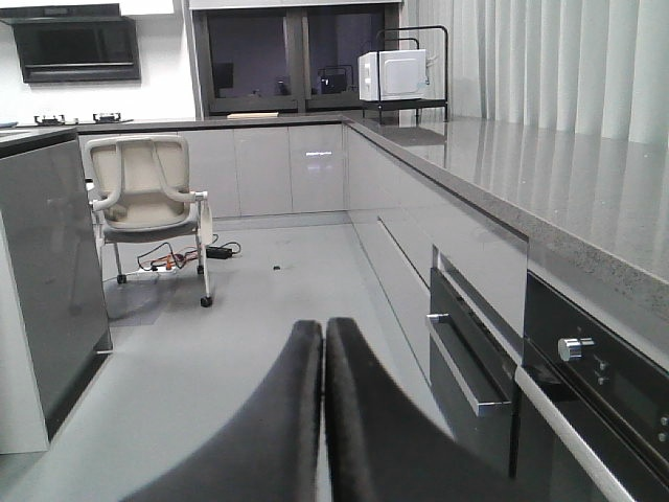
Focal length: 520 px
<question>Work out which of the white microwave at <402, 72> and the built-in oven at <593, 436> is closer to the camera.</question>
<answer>Of the white microwave at <402, 72> and the built-in oven at <593, 436>, the one in front from the camera's view is the built-in oven.</answer>
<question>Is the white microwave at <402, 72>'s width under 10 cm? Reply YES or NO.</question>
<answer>NO</answer>
